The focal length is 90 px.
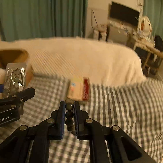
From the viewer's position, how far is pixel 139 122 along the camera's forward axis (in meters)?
0.22

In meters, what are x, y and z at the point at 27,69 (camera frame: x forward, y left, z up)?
(0.289, 0.204, 0.044)

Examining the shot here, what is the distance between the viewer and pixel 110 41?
5.361ft

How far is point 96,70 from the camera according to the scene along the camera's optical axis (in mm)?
421

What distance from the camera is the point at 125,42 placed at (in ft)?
5.28

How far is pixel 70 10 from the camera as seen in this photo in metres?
1.60

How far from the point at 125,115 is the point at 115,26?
1781mm

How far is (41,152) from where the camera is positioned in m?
0.04

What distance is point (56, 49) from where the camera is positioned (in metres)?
0.46

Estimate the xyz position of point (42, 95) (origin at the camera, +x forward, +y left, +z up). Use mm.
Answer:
(313, 150, -55)

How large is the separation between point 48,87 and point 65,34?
7.044 feet

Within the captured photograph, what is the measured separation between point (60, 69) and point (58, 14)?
6.913 feet

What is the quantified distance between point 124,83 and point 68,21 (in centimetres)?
210.7

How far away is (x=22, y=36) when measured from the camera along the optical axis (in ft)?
3.42

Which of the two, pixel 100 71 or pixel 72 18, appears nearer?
pixel 100 71

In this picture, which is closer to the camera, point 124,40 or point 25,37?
point 25,37

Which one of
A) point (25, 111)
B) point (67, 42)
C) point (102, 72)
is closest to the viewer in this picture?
point (25, 111)
